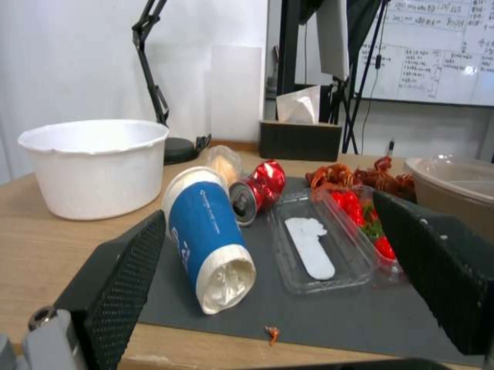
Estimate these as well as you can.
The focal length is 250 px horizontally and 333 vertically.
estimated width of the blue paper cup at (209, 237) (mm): 67
